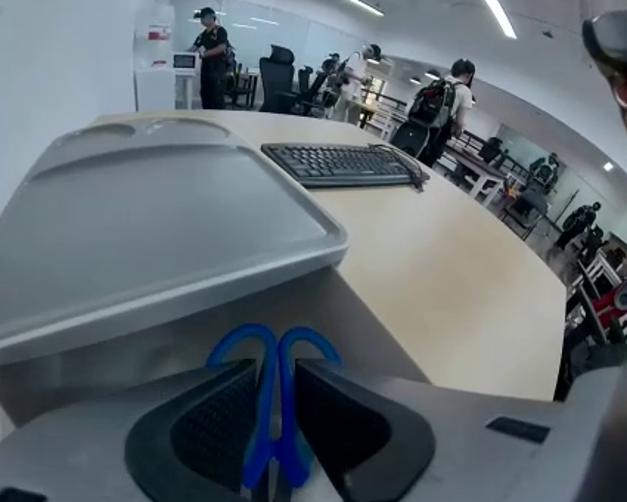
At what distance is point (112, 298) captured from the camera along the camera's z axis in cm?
5.9

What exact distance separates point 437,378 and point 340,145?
1.573 feet

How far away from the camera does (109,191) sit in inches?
3.83

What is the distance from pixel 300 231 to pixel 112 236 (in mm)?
95

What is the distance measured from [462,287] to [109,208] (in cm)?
37.3

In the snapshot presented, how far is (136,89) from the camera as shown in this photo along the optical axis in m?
1.017

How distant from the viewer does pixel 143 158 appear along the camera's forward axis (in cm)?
13.1

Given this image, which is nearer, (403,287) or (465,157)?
(403,287)

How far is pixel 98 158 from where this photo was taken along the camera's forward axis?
11.5 centimetres

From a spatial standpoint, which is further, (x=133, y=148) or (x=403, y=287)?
(x=403, y=287)

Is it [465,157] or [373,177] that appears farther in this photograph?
[465,157]

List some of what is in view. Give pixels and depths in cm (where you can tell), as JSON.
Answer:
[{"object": "box wall", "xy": [164, 355]}, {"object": "lid", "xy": [134, 236], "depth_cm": 8.3}]

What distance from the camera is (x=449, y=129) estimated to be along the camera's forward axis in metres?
1.584

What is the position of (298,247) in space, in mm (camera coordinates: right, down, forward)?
(-7, -2, 109)

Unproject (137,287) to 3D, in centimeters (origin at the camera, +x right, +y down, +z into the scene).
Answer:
(-6.4, 1.4, 6.6)

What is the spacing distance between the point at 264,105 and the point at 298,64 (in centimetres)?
380.5

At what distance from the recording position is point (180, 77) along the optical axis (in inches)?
75.46

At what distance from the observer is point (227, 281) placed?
8.2 cm
